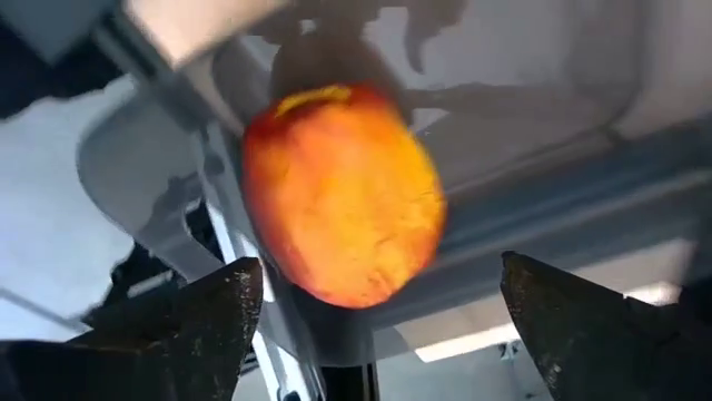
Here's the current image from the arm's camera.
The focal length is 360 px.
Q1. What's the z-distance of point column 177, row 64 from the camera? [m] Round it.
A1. 0.15

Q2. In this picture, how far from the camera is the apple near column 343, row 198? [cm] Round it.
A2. 12

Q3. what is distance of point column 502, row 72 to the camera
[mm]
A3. 159

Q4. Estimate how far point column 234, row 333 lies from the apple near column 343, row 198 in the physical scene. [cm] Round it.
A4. 6

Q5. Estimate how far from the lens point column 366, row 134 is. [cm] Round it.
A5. 12

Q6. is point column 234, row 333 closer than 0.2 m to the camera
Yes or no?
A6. Yes

